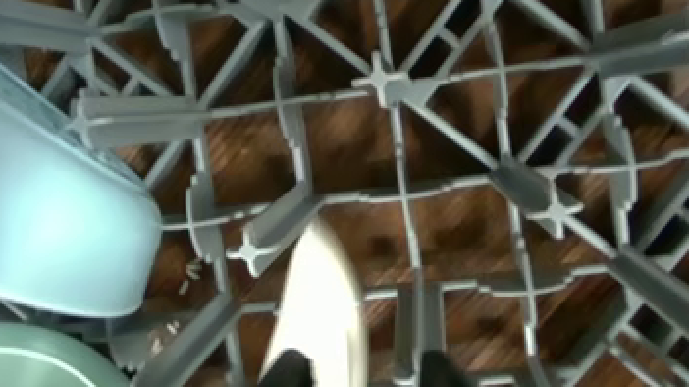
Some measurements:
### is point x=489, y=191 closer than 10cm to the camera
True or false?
False.

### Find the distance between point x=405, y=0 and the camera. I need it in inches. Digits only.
8.9

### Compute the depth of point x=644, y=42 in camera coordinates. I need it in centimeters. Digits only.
15.8

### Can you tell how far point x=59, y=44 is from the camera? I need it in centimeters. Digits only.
22.1

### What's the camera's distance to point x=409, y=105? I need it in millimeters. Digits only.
228

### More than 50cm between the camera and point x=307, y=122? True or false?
False.

